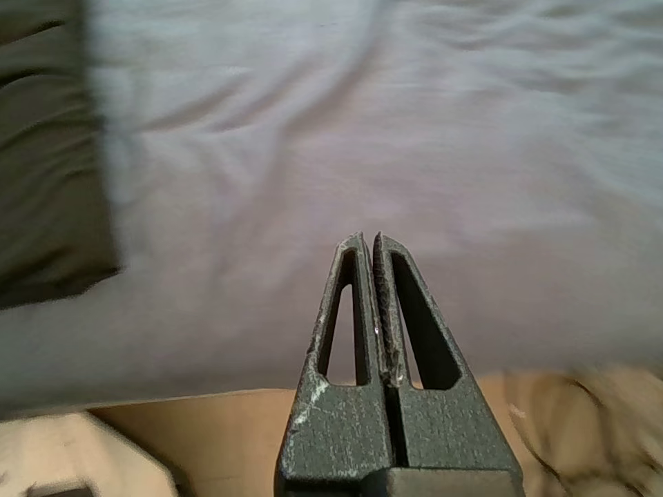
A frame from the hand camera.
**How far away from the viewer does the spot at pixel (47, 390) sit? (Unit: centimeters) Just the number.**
32.2

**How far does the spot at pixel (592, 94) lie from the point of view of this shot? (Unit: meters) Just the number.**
0.513

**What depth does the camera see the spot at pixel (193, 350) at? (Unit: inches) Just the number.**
13.4

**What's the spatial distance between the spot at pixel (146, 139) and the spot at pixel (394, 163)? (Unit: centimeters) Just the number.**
23.4

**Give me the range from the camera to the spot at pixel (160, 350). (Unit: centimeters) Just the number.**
33.7

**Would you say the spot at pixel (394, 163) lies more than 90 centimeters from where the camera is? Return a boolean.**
False

